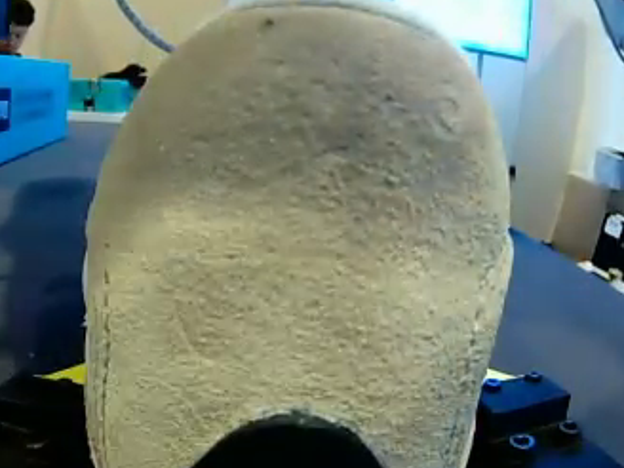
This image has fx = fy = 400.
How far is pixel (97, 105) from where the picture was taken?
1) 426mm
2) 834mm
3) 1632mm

3) 1632mm

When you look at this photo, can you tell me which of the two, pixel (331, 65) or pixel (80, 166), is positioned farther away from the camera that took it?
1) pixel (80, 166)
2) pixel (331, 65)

1) pixel (80, 166)

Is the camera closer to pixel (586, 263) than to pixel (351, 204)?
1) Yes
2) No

2) No

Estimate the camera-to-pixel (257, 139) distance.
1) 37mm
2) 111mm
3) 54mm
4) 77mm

3) 54mm

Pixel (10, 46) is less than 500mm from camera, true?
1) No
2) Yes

1) No

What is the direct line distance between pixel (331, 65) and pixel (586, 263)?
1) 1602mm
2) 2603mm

2) 2603mm

